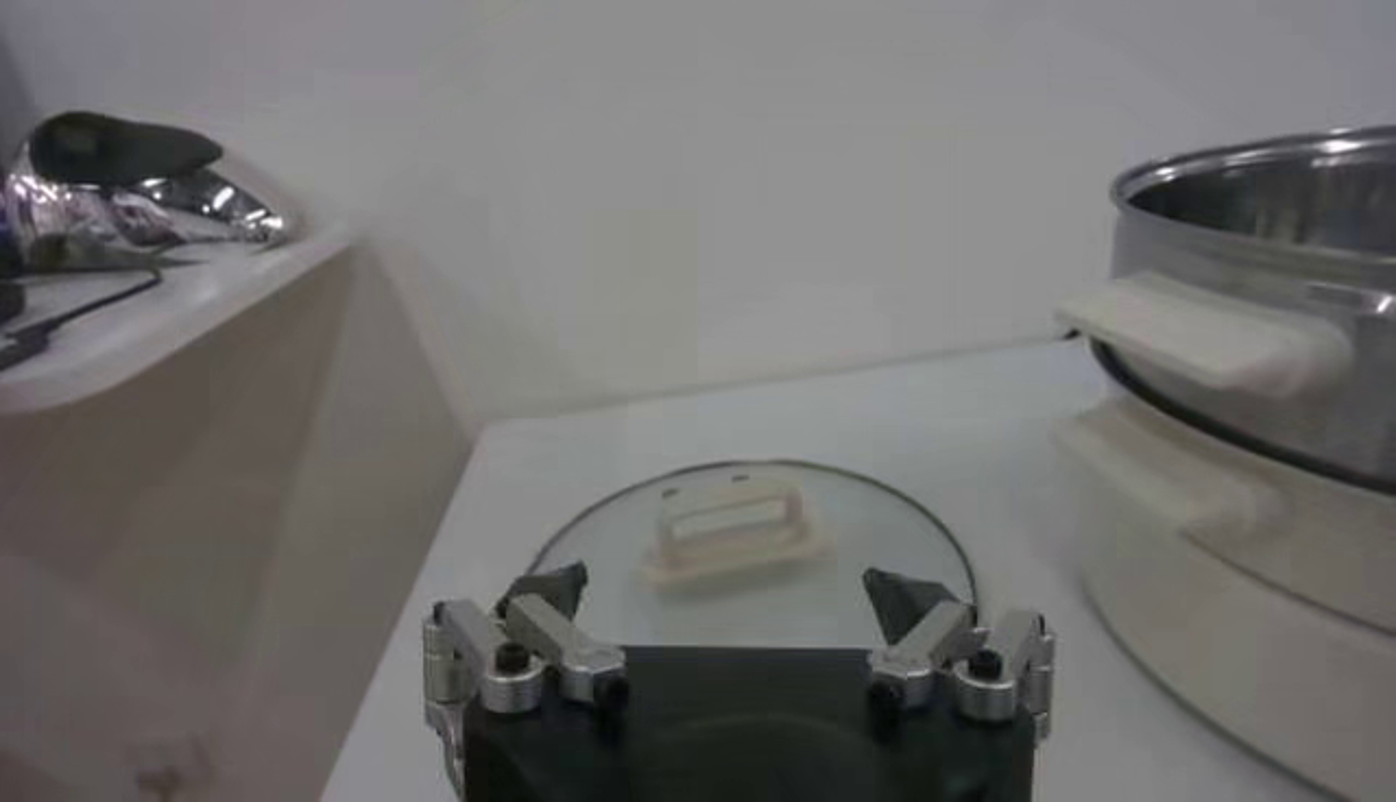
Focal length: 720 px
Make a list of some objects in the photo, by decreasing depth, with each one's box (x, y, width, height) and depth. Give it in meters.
1. shiny metal object: [0, 144, 294, 126], 0.548 m
2. glass pot lid: [530, 462, 445, 185], 0.417 m
3. shiny metal object: [1112, 126, 284, 364], 0.387 m

